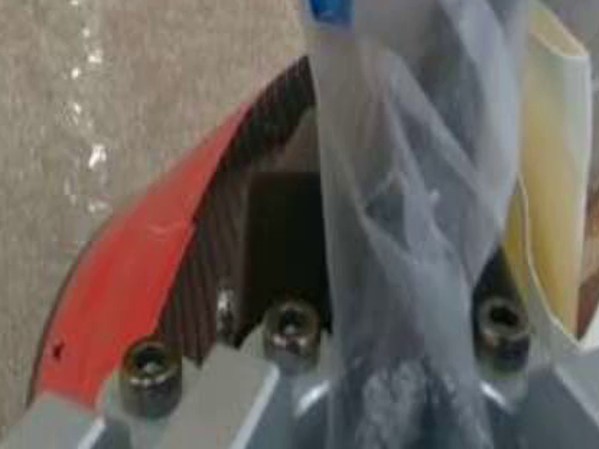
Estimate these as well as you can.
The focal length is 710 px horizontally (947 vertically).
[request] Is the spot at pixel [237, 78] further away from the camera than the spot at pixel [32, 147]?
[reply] yes
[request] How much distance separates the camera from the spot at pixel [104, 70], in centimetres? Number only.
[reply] 47.2
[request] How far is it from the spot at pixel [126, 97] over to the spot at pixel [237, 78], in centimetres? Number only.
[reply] 8.2
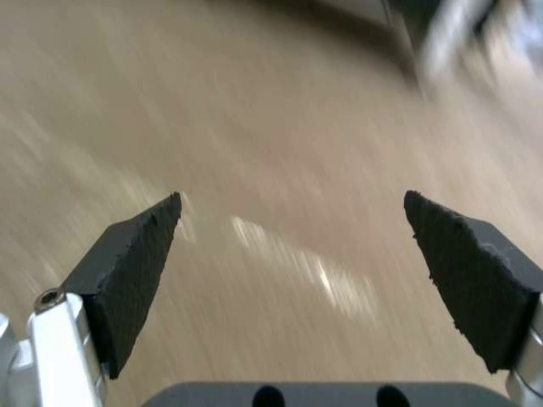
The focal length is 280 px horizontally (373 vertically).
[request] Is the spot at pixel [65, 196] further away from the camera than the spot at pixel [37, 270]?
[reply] yes
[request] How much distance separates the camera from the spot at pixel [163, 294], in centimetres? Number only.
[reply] 34.1
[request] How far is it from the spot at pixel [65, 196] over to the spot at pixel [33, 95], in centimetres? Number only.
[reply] 21.4
